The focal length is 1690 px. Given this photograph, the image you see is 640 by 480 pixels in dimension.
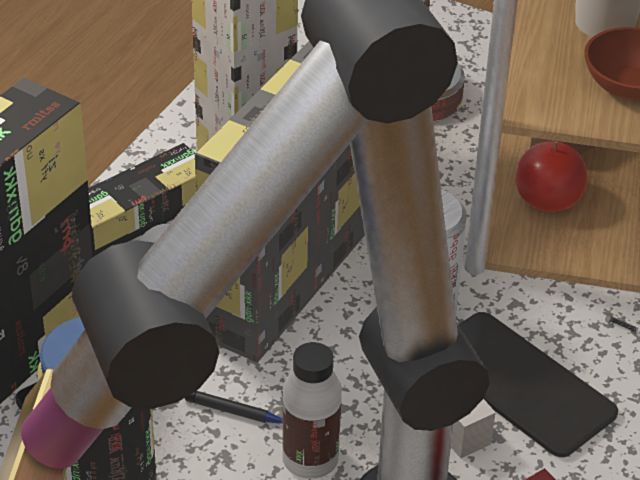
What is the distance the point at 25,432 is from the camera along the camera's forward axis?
40.22 inches

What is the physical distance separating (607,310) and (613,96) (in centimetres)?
18.5

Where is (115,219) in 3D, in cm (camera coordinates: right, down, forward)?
(-17.9, -1.8, 148.0)

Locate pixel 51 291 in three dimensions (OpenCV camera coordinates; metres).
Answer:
(-0.216, 0.041, 1.360)

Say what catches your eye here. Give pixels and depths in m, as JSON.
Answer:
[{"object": "phone", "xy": [536, 389], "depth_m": 1.376}]

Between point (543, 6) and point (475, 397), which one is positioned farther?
point (543, 6)

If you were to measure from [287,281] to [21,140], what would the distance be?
0.264 m

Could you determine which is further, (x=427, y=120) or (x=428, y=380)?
(x=428, y=380)

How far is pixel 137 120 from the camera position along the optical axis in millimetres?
2682

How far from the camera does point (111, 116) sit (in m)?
2.688

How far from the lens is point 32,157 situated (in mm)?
1262

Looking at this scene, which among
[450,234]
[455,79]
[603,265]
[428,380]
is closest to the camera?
[428,380]

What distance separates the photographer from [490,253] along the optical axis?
4.908 ft

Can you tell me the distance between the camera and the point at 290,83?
94.5 centimetres

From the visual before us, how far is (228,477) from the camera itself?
1.311 m

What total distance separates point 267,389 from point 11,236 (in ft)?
0.816

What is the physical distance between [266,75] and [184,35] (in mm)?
1368

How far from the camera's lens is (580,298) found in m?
1.468
